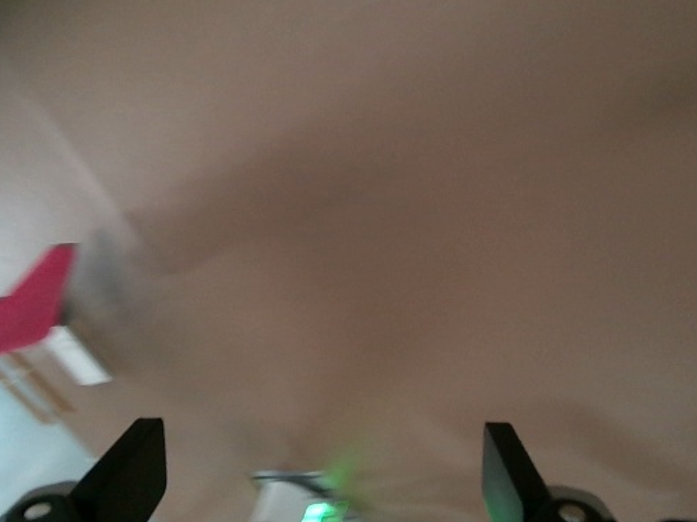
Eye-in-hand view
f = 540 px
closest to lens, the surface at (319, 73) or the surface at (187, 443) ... The surface at (319, 73)
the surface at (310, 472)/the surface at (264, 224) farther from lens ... The surface at (310, 472)
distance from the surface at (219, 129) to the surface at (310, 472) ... 675 mm
